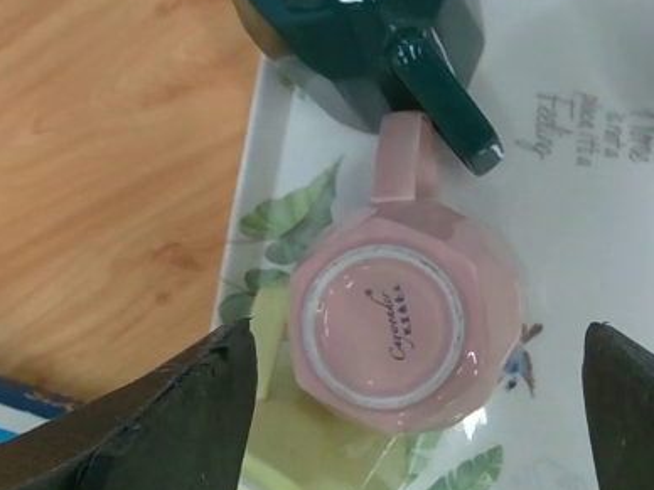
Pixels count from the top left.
Is it the case that the spot at (336, 366) is closer to the camera than the spot at (339, 90)? Write 1 for yes and 0 for no.
1
What's the depth to the spot at (226, 443), in cm?
12.7 cm.
Which lies at a shorter distance from the camera: the spot at (2, 261) or the spot at (371, 421)?
The spot at (371, 421).
How far does the camera sit from the spot at (37, 340), in cm?
37.2 cm.
Find the distance between the spot at (125, 32) and the camera. In cm, please.
36.8 cm.
The spot at (336, 366) to the spot at (226, 443), how far, in cm?
8.9 cm.
